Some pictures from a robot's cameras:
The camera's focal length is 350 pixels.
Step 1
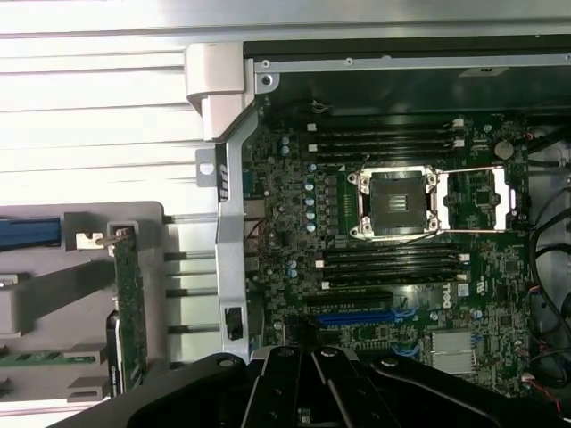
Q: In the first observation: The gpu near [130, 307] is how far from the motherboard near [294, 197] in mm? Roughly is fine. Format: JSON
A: {"result_mm": 186}
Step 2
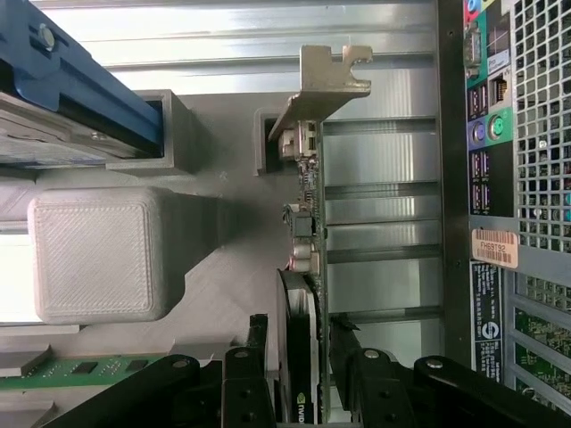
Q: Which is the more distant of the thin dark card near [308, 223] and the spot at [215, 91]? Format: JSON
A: {"result": "spot at [215, 91]"}
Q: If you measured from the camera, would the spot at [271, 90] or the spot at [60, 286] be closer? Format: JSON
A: {"result": "spot at [60, 286]"}
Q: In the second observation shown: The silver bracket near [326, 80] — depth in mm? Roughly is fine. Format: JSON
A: {"result_mm": 90}
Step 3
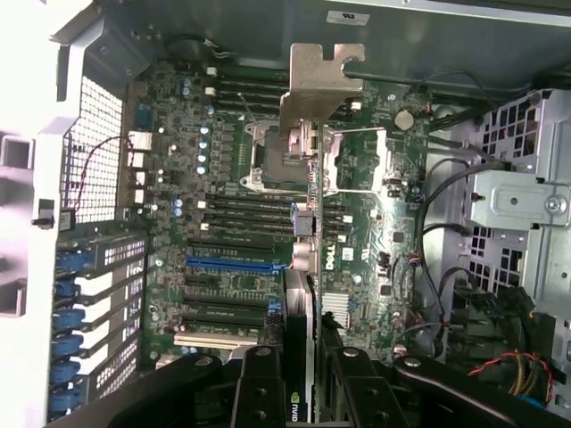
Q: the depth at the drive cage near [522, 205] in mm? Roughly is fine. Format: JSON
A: {"result_mm": 293}
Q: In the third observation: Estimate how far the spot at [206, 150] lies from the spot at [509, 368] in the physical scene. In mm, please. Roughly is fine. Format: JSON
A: {"result_mm": 350}
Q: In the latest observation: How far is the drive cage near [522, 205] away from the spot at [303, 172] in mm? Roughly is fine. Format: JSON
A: {"result_mm": 198}
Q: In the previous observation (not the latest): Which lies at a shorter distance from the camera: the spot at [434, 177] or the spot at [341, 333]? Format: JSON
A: {"result": "spot at [341, 333]"}
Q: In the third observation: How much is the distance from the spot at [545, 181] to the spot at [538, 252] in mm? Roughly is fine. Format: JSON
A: {"result_mm": 60}
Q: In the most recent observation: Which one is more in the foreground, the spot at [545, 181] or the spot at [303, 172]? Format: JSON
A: {"result": "spot at [545, 181]"}
